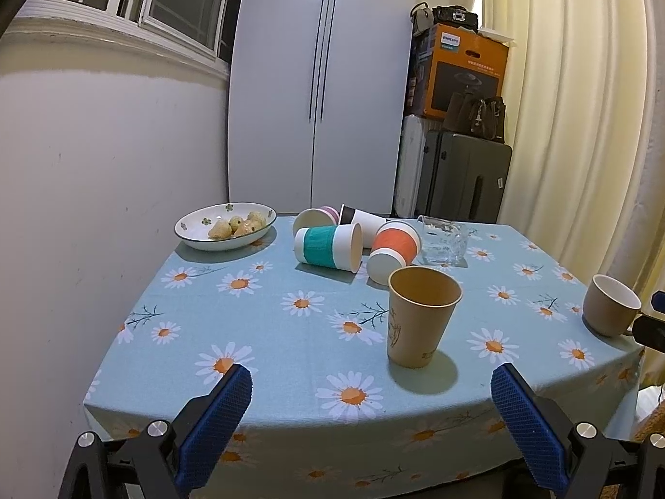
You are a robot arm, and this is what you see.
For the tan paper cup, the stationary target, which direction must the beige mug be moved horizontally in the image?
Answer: left
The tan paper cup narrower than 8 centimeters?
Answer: Yes
